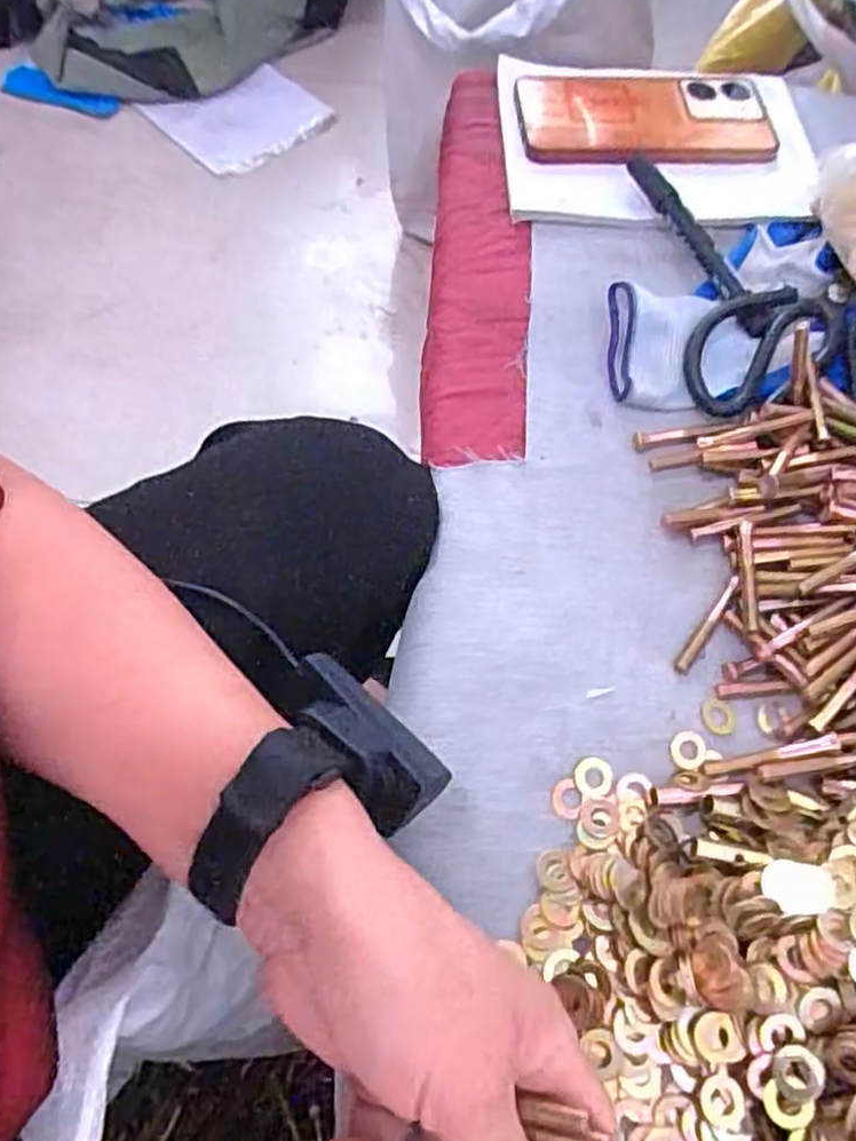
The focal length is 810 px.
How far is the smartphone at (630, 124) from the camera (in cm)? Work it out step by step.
Edges: (517, 118), (770, 120)
Real size across the line of sight ≈ 16.8 cm
Size in pixels = √((770 - 517)² + (120 - 118)²) = 253 px
Depth = focal length × real size / size in pixels = 810 × 16.8 / 253 = 53.8 cm
